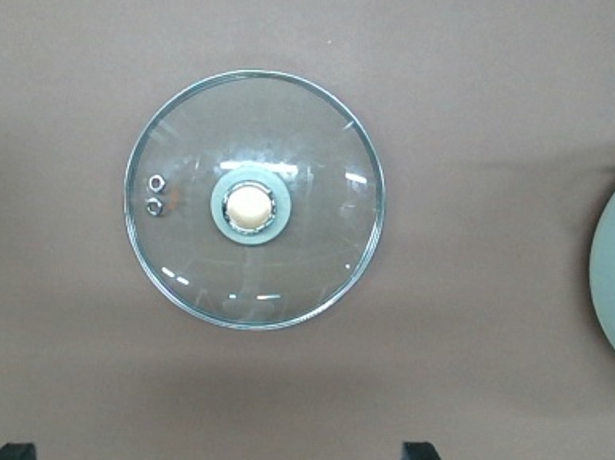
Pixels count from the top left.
1. how wide the lid @ (x=257, y=193) is, in cm?
Roughly 23.8cm
2. Estimate the camera's range to the lid @ (x=257, y=193). Measure in cm.
Roughly 53.4cm
